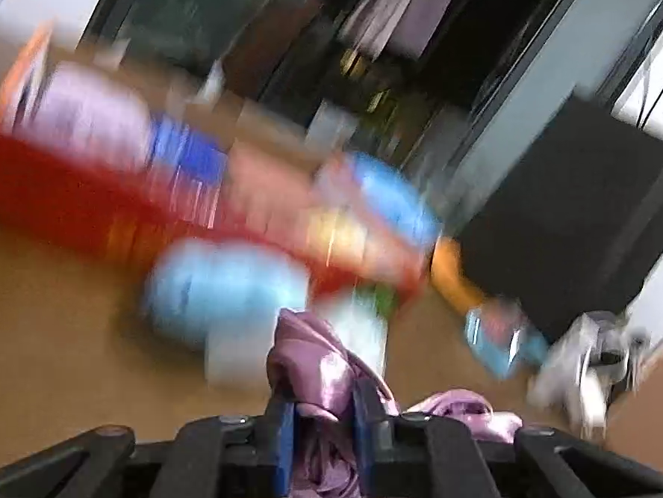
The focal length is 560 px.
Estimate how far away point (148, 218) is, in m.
0.32
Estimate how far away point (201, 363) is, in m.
0.32
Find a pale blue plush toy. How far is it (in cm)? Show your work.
Location: (201, 285)
Opposite edges: (146, 288), (306, 303)
Size in the image = sqrt((306 - 146)^2 + (303 - 288)^2) = 161 px
True size: about 8.9 cm
Distance from the camera = focal length * true size / size in the image = 560 * 8.9 / 161 = 31.0 cm
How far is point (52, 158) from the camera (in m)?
0.28
